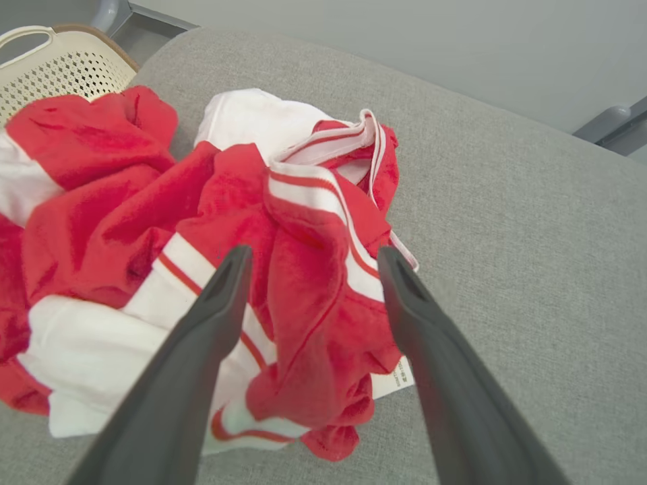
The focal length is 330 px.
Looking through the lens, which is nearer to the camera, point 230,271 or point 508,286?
point 230,271

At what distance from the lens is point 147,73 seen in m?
0.29

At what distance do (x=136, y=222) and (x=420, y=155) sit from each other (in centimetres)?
21.8

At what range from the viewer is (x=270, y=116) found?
0.24 meters

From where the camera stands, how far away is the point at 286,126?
0.24m

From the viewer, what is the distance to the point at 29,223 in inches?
6.02

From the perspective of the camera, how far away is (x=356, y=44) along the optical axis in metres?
0.57

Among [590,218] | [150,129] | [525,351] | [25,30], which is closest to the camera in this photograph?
[150,129]

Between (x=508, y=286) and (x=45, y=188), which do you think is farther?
(x=508, y=286)

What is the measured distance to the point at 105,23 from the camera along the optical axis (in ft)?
2.03

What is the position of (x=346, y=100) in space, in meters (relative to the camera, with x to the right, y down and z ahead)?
(0.020, -0.127, 0.290)

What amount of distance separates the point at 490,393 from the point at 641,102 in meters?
0.71

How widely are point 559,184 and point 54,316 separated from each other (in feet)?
1.21

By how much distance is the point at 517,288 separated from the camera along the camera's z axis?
24.1cm

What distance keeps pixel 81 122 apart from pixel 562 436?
344 millimetres

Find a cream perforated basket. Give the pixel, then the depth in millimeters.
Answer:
(51, 68), 543 millimeters

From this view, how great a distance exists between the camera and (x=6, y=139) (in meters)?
0.16

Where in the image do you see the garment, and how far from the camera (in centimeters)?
[98, 223], 15.4 centimeters

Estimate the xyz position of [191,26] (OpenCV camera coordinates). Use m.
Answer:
(-0.273, -0.447, 0.657)
